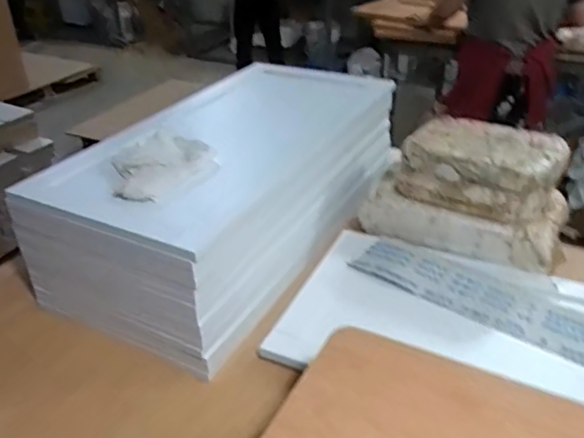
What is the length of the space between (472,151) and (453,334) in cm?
31.8

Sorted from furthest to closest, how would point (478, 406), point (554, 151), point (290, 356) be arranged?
point (554, 151) > point (290, 356) > point (478, 406)

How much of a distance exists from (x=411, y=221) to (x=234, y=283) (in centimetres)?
37.3

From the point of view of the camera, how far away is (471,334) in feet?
2.858

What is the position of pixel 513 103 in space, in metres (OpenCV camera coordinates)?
(0.802, -0.418, 2.090)

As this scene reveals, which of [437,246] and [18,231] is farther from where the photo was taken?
[437,246]

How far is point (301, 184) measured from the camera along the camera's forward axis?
932 millimetres

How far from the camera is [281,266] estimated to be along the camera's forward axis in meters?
0.951

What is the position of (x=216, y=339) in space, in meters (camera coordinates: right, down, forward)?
(-0.110, 0.174, 0.811)

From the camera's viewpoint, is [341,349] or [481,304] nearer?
[341,349]

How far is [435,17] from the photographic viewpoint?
2093mm

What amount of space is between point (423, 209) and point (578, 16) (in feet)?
4.894

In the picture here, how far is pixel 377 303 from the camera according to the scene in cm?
92.4

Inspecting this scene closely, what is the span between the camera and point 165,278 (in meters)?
0.756

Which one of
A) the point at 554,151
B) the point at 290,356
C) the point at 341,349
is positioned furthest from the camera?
the point at 554,151

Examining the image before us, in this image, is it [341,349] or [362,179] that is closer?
[341,349]

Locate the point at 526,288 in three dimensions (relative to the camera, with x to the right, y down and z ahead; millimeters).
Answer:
(384, 114, 945)

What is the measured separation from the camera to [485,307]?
0.916 meters

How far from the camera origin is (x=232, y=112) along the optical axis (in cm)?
111.0

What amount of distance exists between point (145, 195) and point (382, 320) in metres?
0.413

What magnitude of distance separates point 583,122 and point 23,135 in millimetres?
2355

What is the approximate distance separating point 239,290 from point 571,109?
2.178 m

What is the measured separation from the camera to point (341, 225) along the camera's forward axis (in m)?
1.126
